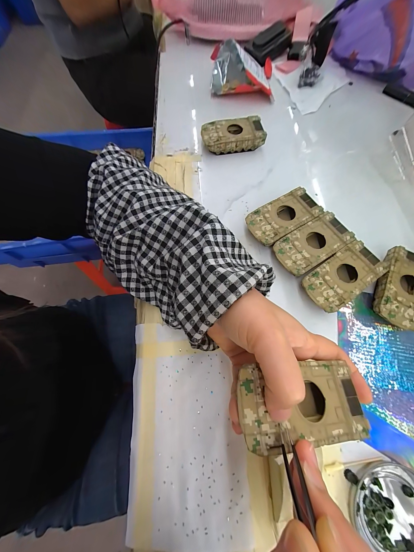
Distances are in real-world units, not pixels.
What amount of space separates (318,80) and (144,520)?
67.9 cm

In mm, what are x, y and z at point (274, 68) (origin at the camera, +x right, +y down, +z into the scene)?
(138, -422, 417)

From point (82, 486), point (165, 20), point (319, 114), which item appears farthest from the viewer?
point (165, 20)

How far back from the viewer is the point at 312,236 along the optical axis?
255 mm

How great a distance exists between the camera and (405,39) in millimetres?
348

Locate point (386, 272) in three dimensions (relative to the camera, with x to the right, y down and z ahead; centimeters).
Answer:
(20.9, -0.2, 22.6)

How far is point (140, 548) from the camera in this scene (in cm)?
15.3

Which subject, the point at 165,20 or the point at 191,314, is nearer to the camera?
the point at 191,314

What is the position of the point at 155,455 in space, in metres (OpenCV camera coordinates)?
(-0.049, 0.169, 0.175)

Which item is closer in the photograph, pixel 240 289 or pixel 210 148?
pixel 240 289

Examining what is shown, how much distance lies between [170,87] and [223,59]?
28.8cm

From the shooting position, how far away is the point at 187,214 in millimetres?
167

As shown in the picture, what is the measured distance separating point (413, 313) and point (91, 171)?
38.0 cm

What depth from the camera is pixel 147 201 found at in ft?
0.643

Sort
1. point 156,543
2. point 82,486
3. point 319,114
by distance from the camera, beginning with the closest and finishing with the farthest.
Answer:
point 156,543
point 82,486
point 319,114

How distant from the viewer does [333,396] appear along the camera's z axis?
13.6 cm

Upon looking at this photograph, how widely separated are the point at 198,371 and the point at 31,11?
263.8 centimetres

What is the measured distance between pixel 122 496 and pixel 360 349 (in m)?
0.415

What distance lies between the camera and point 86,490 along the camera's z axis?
0.289 meters

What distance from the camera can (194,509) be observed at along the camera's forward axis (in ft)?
0.530

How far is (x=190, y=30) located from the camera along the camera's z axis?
43.4 centimetres

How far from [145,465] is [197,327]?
0.497 ft

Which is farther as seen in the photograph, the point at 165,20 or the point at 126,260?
the point at 165,20
